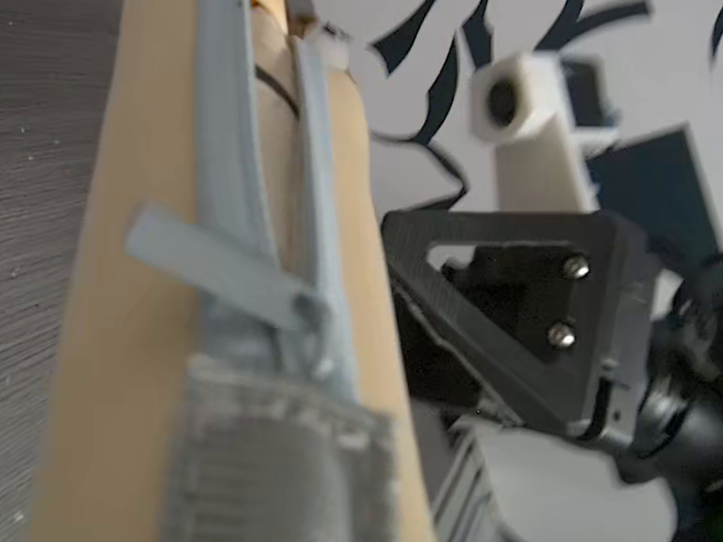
[request] how far away is pixel (581, 283) from the camera in this shot
In metres, please.
[reply] 0.206 m
[request] Hey, which is nearer the camera, pixel (532, 73) or pixel (369, 62)?
[reply] pixel (532, 73)
[request] In this image, which is closer: pixel (574, 383) or pixel (172, 290)?
[reply] pixel (172, 290)
[request] In terms of distance to the camera, which is greater: pixel (130, 7) or pixel (2, 84)?
[reply] pixel (2, 84)
[request] Judging from the image, how far is pixel (532, 73) from pixel (130, 7) in metres?
[reply] 0.191 m
